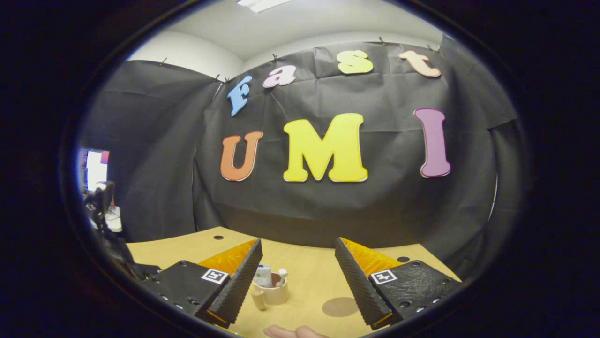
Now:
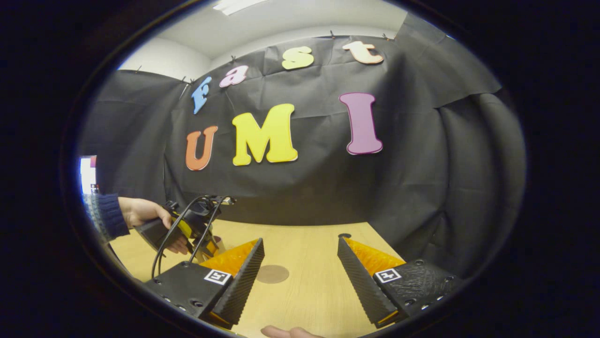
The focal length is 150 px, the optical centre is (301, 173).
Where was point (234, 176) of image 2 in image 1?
[283, 192]
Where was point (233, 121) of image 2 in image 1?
[285, 128]
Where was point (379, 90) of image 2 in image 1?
[446, 107]
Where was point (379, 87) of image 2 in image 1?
[446, 104]
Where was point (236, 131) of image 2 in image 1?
[289, 140]
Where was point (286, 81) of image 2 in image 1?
[346, 87]
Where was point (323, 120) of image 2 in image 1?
[395, 137]
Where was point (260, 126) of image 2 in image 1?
[321, 136]
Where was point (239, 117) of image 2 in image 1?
[293, 124]
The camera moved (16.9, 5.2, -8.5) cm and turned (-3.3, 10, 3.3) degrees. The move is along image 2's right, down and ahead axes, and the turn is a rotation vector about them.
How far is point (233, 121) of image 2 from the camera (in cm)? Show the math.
Match in image 1: (285, 128)
Lens distortion: too large to triangulate
Depth by eye: about 75.1 cm
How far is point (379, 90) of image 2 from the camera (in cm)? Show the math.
Match in image 1: (446, 107)
Lens distortion: too large to triangulate
Depth by eye: about 51.7 cm
